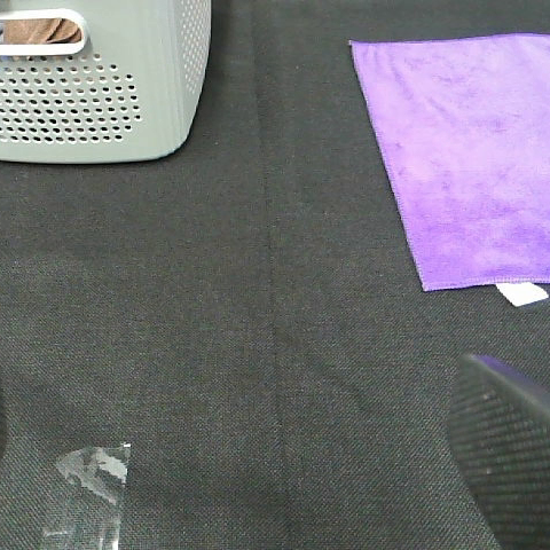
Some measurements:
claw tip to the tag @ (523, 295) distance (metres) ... 0.365
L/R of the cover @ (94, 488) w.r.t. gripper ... left
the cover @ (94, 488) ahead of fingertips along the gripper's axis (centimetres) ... 15.9
